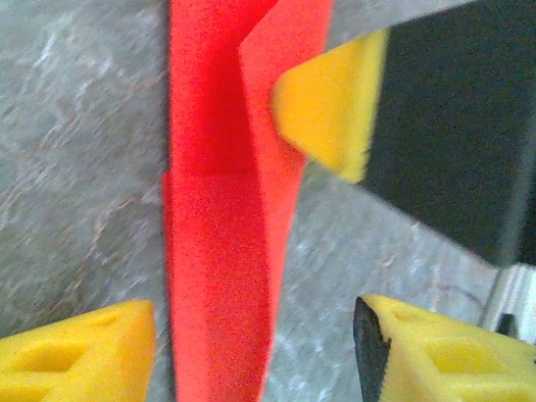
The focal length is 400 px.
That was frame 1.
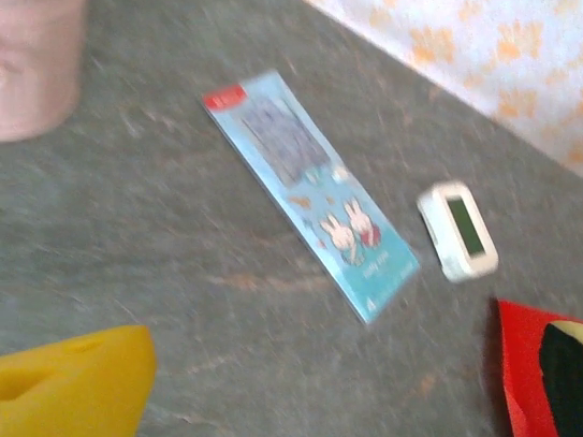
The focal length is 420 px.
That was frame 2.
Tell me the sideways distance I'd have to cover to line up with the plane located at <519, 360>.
0.154 m to the right
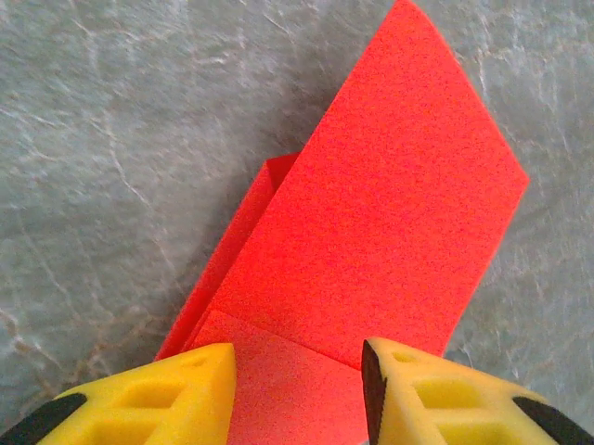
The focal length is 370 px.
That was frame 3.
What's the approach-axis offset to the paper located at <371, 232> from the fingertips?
0.031 m
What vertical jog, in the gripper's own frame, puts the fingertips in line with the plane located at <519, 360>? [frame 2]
0.224 m down
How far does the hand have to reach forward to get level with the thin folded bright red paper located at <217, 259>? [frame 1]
0.031 m
